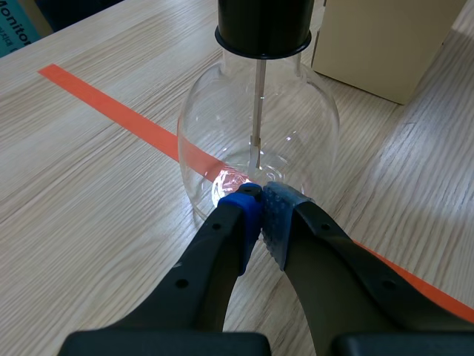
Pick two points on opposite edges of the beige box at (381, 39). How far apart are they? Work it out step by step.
Actual span ≈ 9.5 cm
Edges: (322, 25), (437, 53)
Span in the image = sqrt((437 - 322)^2 + (53 - 25)^2) = 118 px
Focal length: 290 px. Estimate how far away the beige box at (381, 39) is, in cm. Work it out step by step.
Distance = focal length * actual span / span in the image = 290 * 9.5 / 118 = 23.3 cm
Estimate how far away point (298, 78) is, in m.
0.128
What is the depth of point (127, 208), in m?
0.206
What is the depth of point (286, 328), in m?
0.158
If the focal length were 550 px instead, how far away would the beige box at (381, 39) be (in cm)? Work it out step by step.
Distance = focal length * actual span / span in the image = 550 * 9.5 / 118 = 44.3 cm
